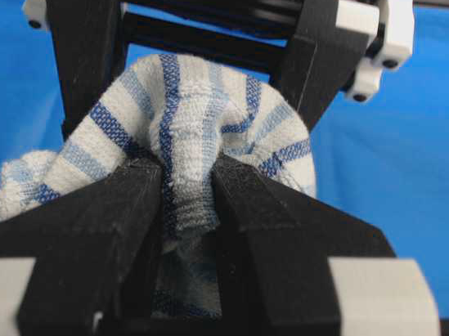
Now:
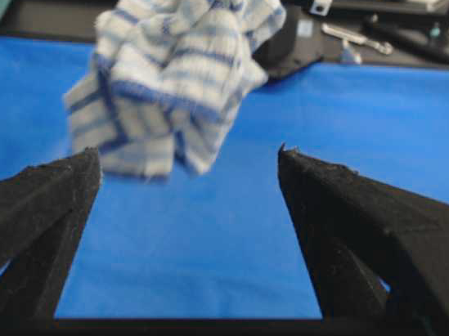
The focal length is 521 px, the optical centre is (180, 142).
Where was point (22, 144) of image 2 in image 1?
[1, 103]
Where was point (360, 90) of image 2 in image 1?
hidden
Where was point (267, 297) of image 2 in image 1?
hidden
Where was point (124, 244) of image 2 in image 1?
hidden
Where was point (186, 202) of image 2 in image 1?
hidden
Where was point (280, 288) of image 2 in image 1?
hidden
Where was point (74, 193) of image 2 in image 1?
on the gripper
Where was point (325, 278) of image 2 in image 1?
on the gripper
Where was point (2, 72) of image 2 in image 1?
out of view
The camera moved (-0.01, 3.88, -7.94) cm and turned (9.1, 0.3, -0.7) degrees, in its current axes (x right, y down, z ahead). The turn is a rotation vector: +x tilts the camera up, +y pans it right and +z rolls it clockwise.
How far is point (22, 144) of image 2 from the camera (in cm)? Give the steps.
In image 1: (1, 103)
Lens distortion: small
With the camera's turn undone = (1, 103) rotated by (-9.1, -0.3, 0.7) degrees = (-2, 184)
Shift in y = 184 - 144 = 40 px
Pixels from centre = 184 - 142 = 42 px
Depth = (focal length · move down - pixels from centre · move ahead) / shift = (521 · 3.88 - 42 · (-7.94)) / 40 = (2021.48 - (-333.48)) / 40 = 2354.96 / 40 = 58.9 cm
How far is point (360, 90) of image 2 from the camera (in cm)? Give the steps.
In image 1: hidden, so can't triangulate
Estimated depth ≈ 68.1 cm
